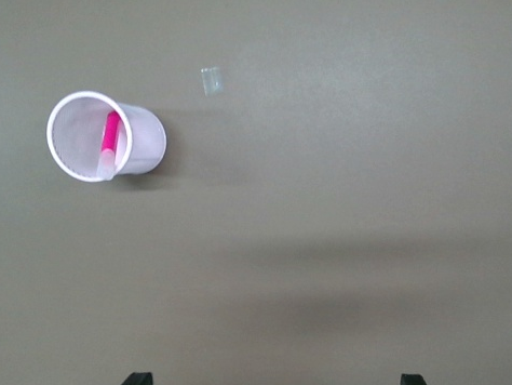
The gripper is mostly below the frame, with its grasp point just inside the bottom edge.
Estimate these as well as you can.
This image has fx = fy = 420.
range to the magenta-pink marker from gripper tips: 36.2 cm
